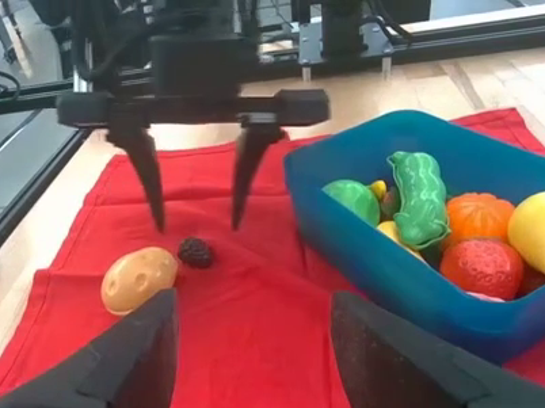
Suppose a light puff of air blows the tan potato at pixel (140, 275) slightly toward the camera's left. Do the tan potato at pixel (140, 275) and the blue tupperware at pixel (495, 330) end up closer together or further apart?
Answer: further apart
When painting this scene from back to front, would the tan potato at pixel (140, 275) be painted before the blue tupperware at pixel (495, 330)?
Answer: yes
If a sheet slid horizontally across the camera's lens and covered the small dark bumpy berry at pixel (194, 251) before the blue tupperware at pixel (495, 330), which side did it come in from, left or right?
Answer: left
